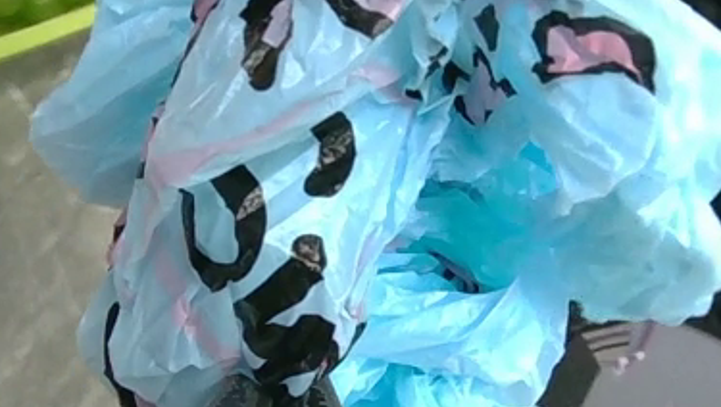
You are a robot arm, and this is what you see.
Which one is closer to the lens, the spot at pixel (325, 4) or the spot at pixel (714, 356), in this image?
spot at pixel (325, 4)
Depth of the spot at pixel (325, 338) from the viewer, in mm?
115
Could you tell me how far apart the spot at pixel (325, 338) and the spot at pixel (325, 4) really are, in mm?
47
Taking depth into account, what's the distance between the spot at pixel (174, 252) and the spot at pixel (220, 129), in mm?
20
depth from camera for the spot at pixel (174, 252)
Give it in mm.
121
